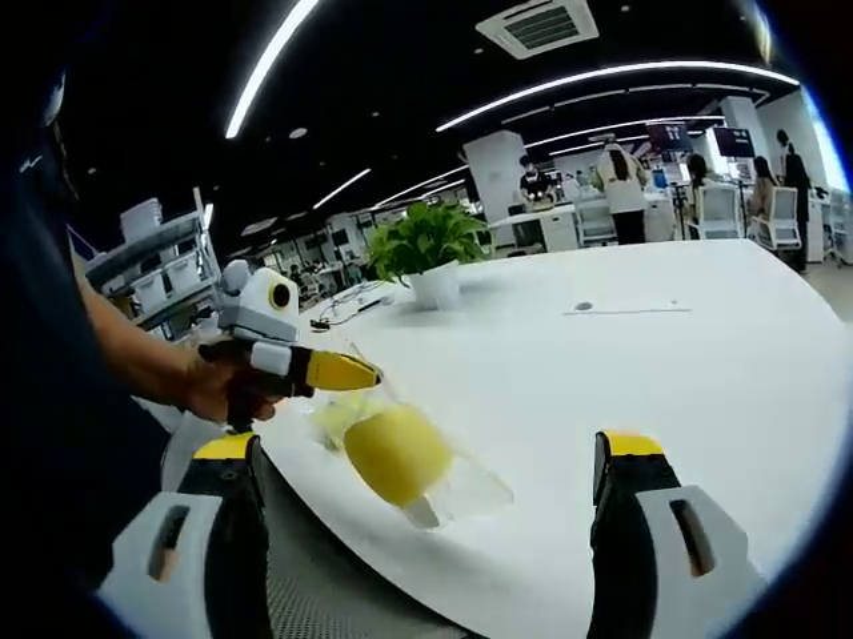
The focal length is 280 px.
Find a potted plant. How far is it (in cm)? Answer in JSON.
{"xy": [424, 245], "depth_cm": 70.7}
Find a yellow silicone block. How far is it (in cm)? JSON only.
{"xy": [397, 451], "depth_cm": 16.1}
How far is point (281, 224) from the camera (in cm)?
509.4
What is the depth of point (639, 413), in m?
0.251
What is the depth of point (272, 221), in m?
4.842
